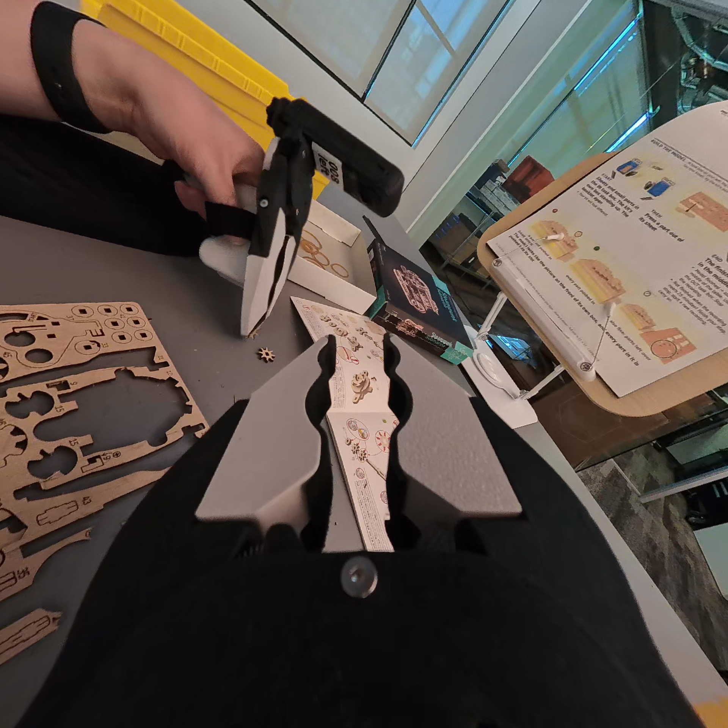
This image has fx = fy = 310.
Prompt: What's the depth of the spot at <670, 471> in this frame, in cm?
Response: About 425.5 cm.

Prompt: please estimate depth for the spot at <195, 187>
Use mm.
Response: Somewhere near 247 mm.

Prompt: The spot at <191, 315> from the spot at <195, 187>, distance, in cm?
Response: 10.4 cm or so.

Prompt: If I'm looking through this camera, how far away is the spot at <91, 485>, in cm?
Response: About 14.9 cm from the camera.

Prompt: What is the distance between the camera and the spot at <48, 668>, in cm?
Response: It's about 11.2 cm away.

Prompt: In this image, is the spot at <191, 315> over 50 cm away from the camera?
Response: No.

